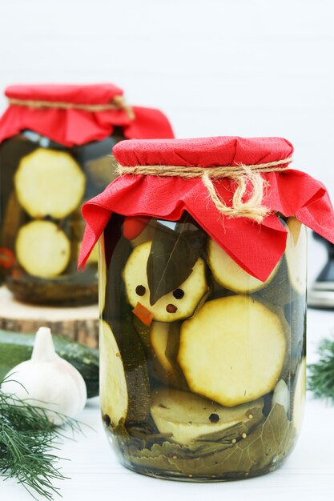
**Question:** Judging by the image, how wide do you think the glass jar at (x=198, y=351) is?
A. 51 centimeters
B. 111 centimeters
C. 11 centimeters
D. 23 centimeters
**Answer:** C.

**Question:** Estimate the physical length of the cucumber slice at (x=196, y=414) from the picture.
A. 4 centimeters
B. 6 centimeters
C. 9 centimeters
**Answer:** B.

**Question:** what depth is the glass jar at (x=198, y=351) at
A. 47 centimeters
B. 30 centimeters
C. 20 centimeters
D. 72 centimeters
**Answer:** D.

